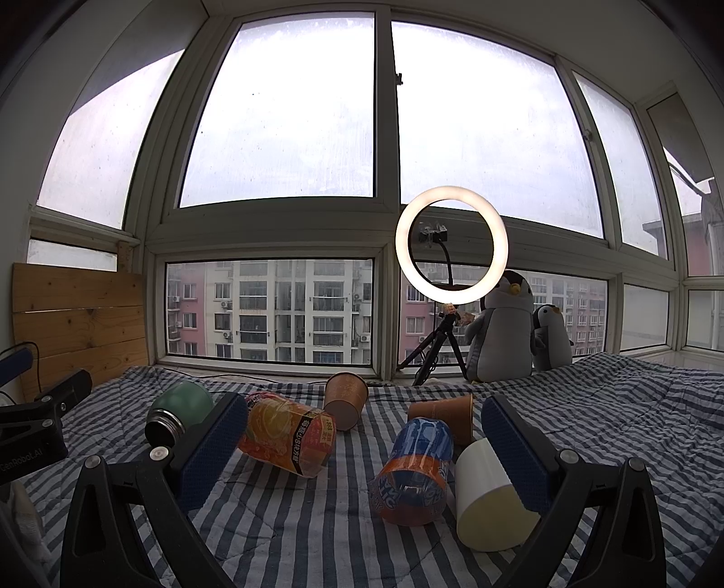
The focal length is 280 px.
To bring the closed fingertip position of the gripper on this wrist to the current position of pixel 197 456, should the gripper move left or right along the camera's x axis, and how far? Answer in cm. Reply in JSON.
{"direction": "left", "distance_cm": 5.2}

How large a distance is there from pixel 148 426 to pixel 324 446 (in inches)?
8.80

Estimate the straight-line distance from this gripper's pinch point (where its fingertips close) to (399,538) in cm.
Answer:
16.4

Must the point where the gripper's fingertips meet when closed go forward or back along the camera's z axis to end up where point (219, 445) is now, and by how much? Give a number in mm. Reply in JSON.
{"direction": "back", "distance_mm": 48}

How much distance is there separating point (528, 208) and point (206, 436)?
0.989 meters

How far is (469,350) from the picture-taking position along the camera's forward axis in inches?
27.18

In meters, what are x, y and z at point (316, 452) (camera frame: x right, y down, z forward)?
(-0.049, 0.152, 0.275)

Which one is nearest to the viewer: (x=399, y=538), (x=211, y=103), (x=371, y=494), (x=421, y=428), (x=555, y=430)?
(x=399, y=538)

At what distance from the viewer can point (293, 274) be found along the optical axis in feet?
2.469

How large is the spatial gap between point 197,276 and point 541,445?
884 mm

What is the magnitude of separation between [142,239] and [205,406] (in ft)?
2.123

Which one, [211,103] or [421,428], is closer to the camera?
[421,428]

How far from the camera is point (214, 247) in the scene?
0.673m

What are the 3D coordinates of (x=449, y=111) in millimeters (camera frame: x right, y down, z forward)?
(287, -667, 713)

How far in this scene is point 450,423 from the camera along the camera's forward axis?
0.321 meters

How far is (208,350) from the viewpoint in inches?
29.75

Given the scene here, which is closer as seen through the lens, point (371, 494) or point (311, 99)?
point (371, 494)

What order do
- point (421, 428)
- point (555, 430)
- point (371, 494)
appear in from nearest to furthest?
point (371, 494), point (421, 428), point (555, 430)

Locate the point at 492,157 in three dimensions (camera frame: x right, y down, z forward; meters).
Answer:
(0.427, -0.510, 0.737)

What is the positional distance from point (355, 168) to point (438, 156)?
0.258 metres

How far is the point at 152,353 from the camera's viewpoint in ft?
2.223

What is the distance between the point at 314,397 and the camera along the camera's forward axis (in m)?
0.528

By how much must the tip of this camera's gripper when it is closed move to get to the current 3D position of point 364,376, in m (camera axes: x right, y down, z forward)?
(0.006, 0.127, 0.594)

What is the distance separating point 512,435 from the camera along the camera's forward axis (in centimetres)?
7.9

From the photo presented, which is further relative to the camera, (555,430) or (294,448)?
(555,430)

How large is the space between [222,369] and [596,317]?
130.6cm

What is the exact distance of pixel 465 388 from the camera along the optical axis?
56.6 cm
